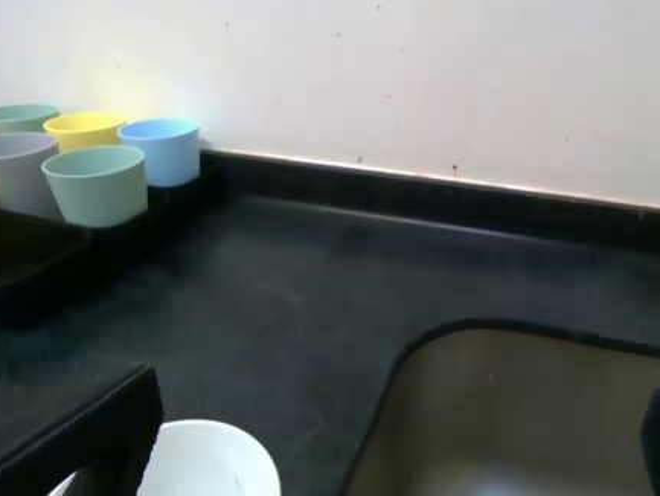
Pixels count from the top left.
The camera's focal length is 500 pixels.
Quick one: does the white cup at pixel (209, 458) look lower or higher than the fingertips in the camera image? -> Lower.
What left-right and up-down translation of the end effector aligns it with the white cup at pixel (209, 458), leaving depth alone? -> Left 92 mm; down 131 mm.
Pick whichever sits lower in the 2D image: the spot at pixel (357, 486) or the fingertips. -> The spot at pixel (357, 486).
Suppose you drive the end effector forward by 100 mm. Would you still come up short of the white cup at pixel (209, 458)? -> No.
